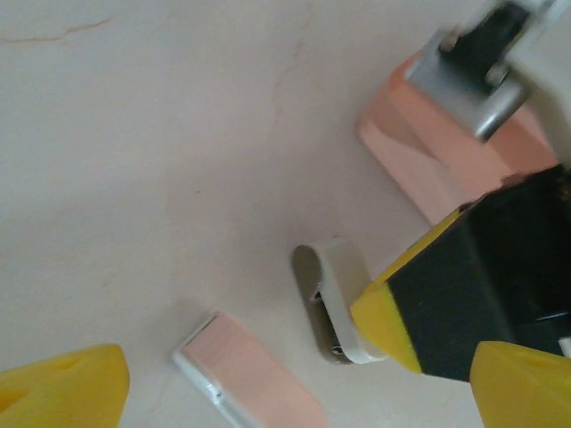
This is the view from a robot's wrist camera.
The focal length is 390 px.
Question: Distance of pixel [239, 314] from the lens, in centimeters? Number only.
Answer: 19.3

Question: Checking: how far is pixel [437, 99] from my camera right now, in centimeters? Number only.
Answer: 14.1

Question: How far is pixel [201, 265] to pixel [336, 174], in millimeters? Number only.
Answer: 106

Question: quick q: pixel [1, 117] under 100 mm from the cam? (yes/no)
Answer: no

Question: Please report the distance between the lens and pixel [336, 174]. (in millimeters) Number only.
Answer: 249

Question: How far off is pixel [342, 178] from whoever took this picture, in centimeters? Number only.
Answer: 25.0

